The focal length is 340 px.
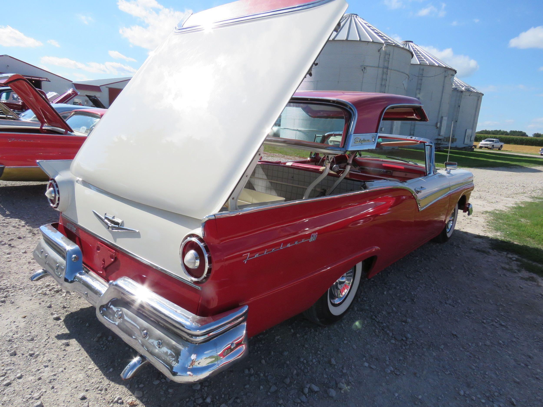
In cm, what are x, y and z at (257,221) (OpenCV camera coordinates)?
(-7, 9, 174)

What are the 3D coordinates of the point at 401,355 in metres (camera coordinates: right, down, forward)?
(0.93, 1.09, 2.46)

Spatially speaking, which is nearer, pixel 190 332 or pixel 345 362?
pixel 190 332

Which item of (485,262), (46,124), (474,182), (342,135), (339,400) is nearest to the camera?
(339,400)

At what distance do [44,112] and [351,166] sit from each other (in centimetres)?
470

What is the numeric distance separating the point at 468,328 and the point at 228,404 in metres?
2.11

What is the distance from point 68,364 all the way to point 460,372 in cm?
256

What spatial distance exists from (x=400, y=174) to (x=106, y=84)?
38497 mm

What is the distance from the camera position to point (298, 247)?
6.43 ft

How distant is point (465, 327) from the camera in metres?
2.87

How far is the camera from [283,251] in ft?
6.16

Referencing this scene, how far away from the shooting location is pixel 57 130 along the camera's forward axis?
5.39m

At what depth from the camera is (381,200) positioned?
2.76 metres

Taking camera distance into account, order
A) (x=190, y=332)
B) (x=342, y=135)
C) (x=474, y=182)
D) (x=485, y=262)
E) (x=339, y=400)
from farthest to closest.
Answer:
(x=474, y=182)
(x=485, y=262)
(x=342, y=135)
(x=339, y=400)
(x=190, y=332)

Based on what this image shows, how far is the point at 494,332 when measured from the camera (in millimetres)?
2840

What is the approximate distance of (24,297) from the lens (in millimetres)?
2756

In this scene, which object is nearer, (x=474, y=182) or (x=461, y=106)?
(x=474, y=182)

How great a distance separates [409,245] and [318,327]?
4.57 feet

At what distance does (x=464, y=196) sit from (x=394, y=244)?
269 centimetres

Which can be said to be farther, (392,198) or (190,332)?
(392,198)

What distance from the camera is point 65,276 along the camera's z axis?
7.15ft

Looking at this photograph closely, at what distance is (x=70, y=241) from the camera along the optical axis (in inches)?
90.3

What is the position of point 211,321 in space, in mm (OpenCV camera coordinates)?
(-273, 542, 1573)
